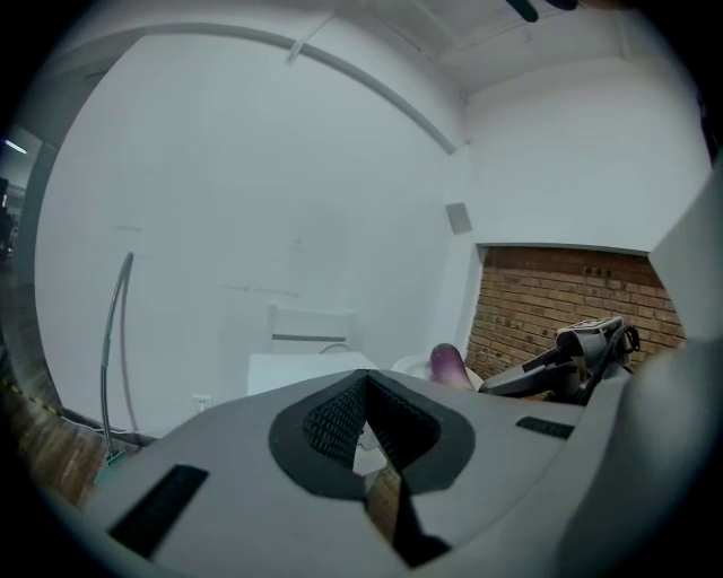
Operator: what depth is pixel column 389, row 168 at
Robot: 78.2 centimeters
Operator: what depth is pixel column 231, row 347 at
Robot: 52.6 centimeters
Operator: what depth is pixel column 462, row 334 at
Robot: 112.5 centimeters
Operator: what depth is pixel column 229, row 255 at
Robot: 50.0 centimeters
Operator: what depth is pixel column 299, row 191 at
Robot: 59.1 centimeters
Operator: what depth is pixel column 458, row 226 at
Robot: 108.8 centimeters
Operator: Where along the depth axis is pixel column 258, row 230, counting from the camera?
Robot: 53.9 centimeters
